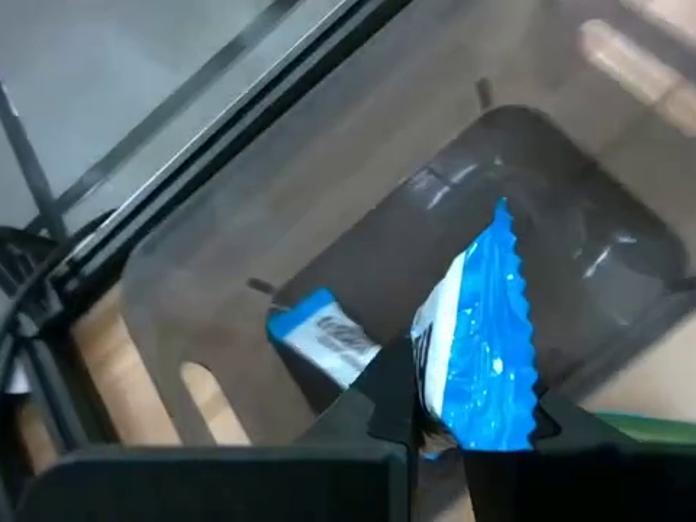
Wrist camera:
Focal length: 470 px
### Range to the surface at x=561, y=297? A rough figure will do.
approx. 197 millimeters

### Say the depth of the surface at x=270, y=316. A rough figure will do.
approx. 245 millimeters

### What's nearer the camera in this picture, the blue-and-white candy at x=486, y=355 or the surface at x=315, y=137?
the blue-and-white candy at x=486, y=355

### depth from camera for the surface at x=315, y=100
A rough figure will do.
approx. 272 millimeters

